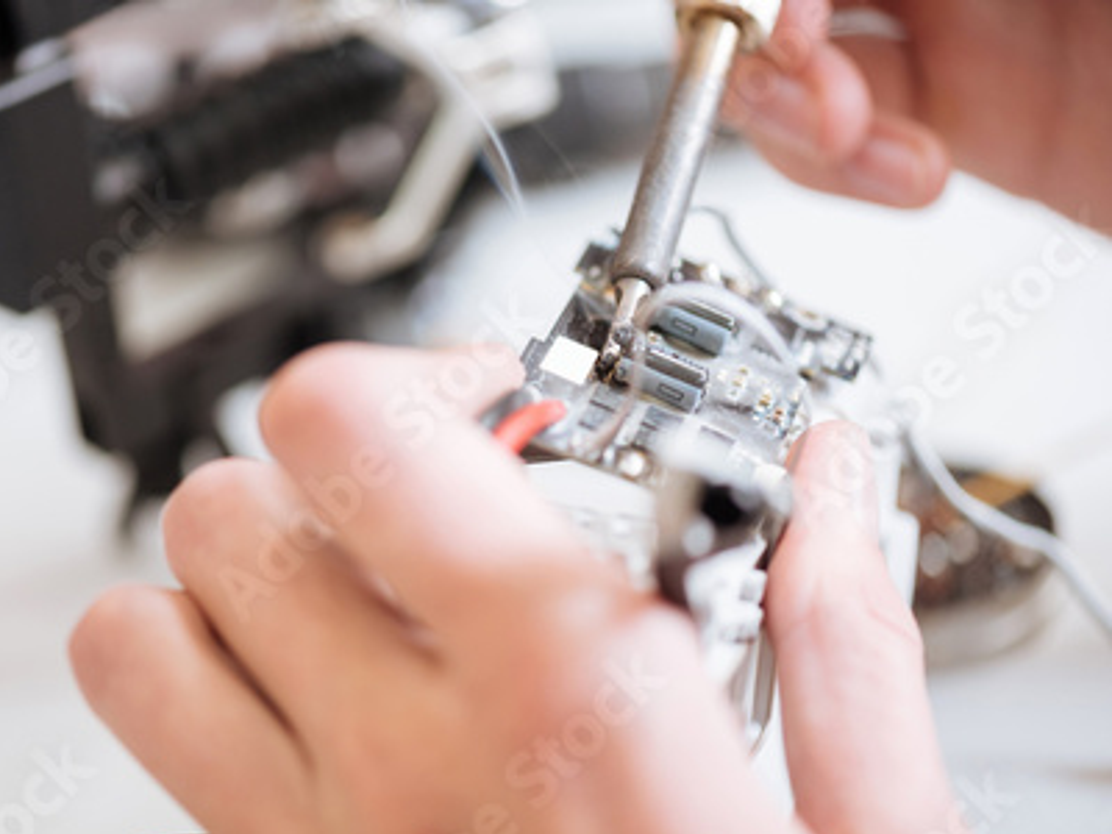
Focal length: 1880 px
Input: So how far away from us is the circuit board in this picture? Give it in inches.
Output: ~10.3 inches
